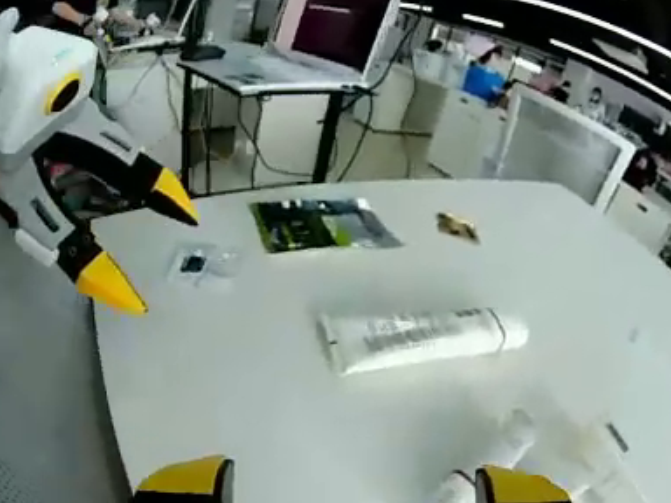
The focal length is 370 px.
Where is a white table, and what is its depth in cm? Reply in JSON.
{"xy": [278, 418], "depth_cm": 23.2}
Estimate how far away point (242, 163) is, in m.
1.946
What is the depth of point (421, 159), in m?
3.133
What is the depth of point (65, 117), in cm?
15.9
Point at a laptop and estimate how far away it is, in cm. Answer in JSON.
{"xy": [331, 25], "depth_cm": 57.9}
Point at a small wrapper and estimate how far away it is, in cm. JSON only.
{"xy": [458, 227], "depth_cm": 51.0}
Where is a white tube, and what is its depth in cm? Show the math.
Location: (420, 334)
Endpoints: (422, 315), (424, 363)
Span in the image = √((424 - 422)² + (363 - 315)²) = 48 px
True span ≈ 4.0 cm
Depth = focal length · true span / span in the image = 370 · 4.0 / 48 = 30.8 cm
